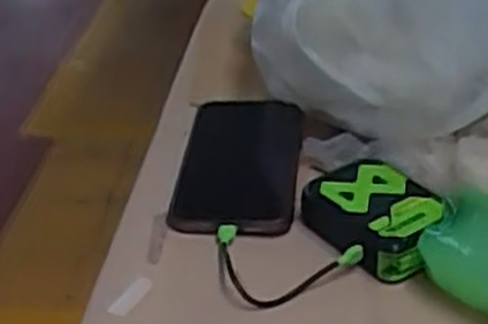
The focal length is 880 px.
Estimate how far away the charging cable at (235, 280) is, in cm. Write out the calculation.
Endpoints: (215, 237), (362, 259)
Real size ~ 8.8 cm
Size in pixels = sqrt((362 - 215)**2 + (259 - 237)**2) = 149 px
Distance from the camera = focal length * real size / size in pixels = 880 * 8.8 / 149 = 52.0 cm
